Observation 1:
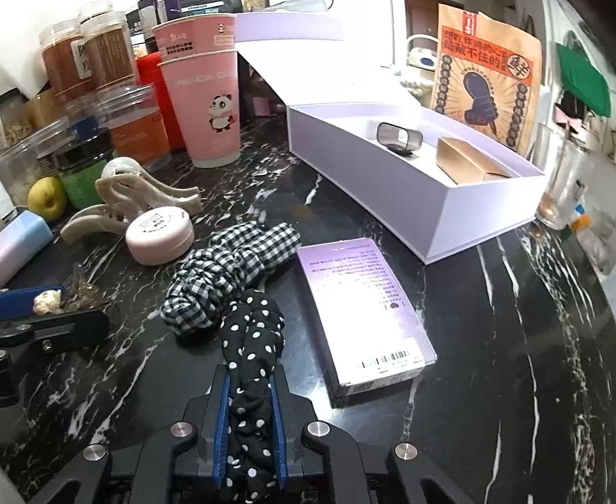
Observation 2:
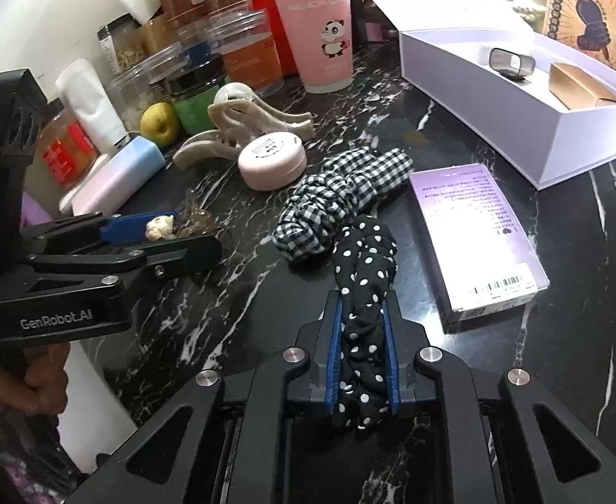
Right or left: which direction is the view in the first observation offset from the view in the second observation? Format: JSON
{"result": "right"}

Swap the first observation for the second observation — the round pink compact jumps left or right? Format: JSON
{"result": "right"}

